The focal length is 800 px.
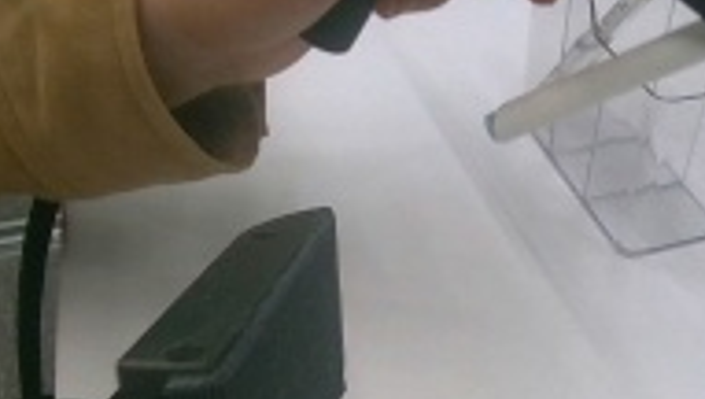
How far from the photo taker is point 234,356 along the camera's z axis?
7.1cm

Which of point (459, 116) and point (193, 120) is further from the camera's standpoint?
point (459, 116)

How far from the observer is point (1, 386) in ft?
4.168

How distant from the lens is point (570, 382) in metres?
0.303

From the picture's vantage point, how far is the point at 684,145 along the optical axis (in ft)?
1.049

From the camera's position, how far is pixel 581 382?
11.90 inches

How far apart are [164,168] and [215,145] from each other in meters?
0.029

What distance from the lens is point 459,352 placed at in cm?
31.6

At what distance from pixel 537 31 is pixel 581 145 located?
0.068 metres

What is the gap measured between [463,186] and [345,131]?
0.249 ft

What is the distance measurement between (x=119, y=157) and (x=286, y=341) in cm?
20.8

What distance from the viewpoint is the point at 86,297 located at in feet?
1.141

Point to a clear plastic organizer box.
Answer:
(651, 116)

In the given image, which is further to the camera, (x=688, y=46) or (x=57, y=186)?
(x=57, y=186)

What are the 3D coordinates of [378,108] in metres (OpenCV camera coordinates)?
(0.016, -0.050, 0.453)

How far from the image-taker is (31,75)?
0.870 feet

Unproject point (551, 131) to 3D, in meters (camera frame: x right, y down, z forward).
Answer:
(0.103, -0.035, 0.404)

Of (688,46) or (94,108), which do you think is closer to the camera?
(688,46)
